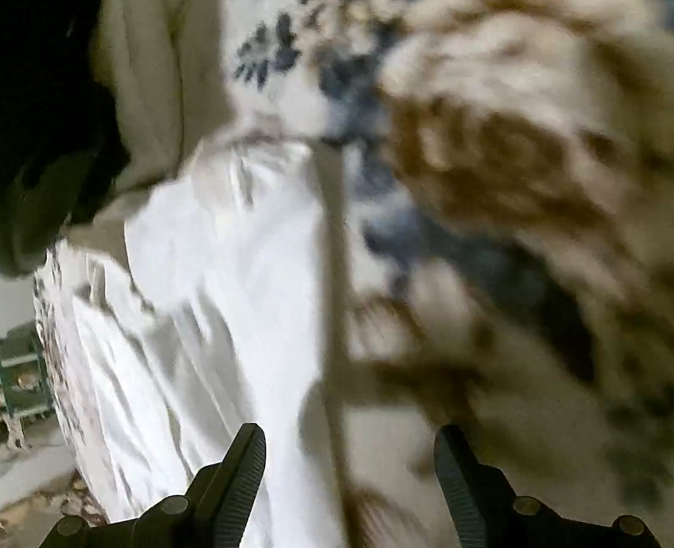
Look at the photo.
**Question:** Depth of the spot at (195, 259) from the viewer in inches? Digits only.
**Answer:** 8.1

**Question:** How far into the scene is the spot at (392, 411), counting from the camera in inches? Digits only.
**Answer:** 5.5

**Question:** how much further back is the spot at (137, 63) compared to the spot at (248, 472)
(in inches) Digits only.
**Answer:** 4.1

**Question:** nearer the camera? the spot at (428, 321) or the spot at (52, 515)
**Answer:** spot at (428, 321)

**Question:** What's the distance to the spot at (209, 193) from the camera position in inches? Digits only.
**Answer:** 6.7

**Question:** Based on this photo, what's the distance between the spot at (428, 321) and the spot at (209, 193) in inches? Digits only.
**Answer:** 4.5

